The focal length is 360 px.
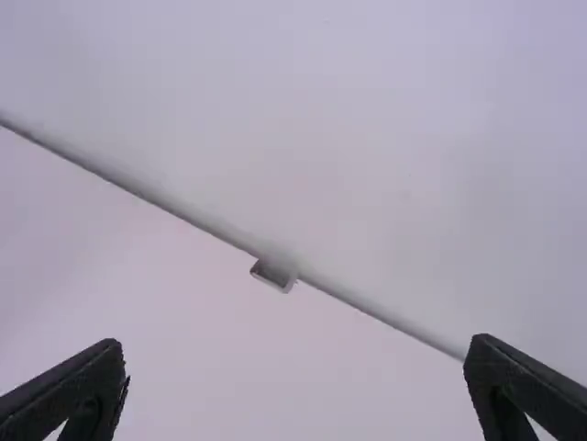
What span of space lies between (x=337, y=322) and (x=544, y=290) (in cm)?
24.7

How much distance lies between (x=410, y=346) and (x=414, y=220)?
19.0 centimetres

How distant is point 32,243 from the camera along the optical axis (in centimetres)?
50.8

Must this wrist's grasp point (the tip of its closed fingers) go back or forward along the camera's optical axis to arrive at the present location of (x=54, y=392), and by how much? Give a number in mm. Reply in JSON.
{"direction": "back", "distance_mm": 26}

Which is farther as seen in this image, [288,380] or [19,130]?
[19,130]

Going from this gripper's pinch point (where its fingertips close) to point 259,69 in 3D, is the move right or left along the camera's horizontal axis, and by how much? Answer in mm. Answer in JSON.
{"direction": "left", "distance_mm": 39}

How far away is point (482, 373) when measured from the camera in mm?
87

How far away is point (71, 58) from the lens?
0.501m

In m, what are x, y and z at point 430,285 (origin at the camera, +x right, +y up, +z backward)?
(0.172, -0.076, -0.453)

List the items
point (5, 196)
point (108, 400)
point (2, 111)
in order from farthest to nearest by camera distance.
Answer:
point (2, 111) → point (5, 196) → point (108, 400)

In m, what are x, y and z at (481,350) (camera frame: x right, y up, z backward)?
(0.046, -0.031, -0.087)

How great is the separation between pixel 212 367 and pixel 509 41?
440mm

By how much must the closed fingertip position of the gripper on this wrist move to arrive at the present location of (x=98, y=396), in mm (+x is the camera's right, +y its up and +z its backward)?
(-46, -5, 12)

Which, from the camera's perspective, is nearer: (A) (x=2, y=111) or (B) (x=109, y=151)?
(B) (x=109, y=151)

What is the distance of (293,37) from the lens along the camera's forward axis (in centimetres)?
34.4

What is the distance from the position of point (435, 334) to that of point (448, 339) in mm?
17

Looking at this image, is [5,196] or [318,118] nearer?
[318,118]

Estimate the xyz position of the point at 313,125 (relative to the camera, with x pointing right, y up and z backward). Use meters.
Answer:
(0.020, 0.108, -0.393)

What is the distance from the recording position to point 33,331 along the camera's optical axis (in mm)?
431

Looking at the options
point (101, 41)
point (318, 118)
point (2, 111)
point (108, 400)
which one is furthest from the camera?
point (2, 111)

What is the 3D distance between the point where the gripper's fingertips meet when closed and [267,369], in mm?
377

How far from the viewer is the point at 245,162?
47.2cm

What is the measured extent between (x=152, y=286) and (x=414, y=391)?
14.55 inches

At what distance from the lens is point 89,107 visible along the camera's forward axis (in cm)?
55.2

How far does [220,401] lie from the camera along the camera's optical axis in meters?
0.411

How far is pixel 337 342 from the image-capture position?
0.478 metres

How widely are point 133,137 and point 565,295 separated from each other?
0.596 metres
